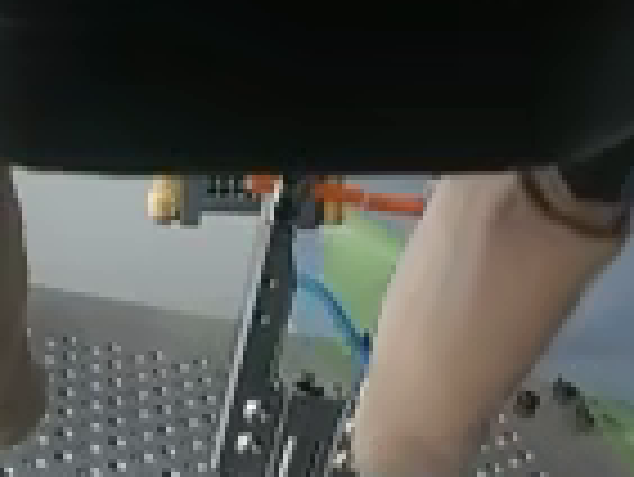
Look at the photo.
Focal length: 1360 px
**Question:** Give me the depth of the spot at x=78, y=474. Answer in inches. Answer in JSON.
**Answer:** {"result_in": 18.6}

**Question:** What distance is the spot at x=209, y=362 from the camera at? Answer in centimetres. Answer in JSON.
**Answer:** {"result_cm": 60.5}

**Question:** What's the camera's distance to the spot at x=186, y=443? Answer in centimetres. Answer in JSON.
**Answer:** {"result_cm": 52.1}

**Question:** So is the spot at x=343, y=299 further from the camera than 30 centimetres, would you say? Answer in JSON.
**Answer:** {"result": true}

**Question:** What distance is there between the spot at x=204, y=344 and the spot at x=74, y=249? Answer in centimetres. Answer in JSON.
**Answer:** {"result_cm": 36.1}

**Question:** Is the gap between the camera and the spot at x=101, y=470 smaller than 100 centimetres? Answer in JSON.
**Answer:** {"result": true}

